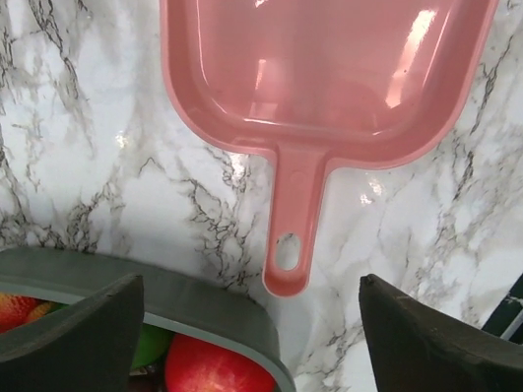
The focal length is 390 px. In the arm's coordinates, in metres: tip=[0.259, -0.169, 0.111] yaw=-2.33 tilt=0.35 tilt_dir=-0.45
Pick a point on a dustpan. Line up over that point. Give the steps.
Dustpan: at (325, 74)
Where the gripper would land: (273, 194)
Gap right in the picture ≈ 0.026 m
Gap up in the picture ≈ 0.062 m
Picture right, in the arm's axes = (cos(yaw), sin(yaw)) = (cos(-2.33), sin(-2.33)) = (-0.688, -0.725)
Picture up, in the arm's axes = (-sin(yaw), cos(yaw)) = (0.725, -0.688)
Move = gap right · picture right + gap up · picture up = 0.026 · (-0.688, -0.725) + 0.062 · (0.725, -0.688) = (0.027, -0.062) m
Target = tip + move = (0.259, -0.169) + (0.027, -0.062) = (0.286, -0.231) m
Distance to move = √(0.027² + (-0.062)²) = 0.068 m
Already lined up (within 0.02 m)? 0.068 ≥ 0.02, so no
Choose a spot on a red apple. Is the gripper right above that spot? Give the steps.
Red apple: at (212, 379)
Where the gripper would land: (273, 194)
Gap right in the picture ≈ -0.032 m
Gap up in the picture ≈ -0.104 m
Picture right, in the arm's axes = (cos(yaw), sin(yaw)) = (cos(-2.33), sin(-2.33)) = (-0.688, -0.725)
Picture up, in the arm's axes = (-sin(yaw), cos(yaw)) = (0.725, -0.688)
Move = gap right · picture right + gap up · picture up = -0.032 · (-0.688, -0.725) + (-0.104) · (0.725, -0.688) = (-0.053, 0.095) m
Target = tip + move = (0.259, -0.169) + (-0.053, 0.095) = (0.206, -0.074) m
Distance to move = √((-0.053)² + 0.095²) = 0.109 m
Lined up (within 0.02 m)? 0.109 ≥ 0.02, so no
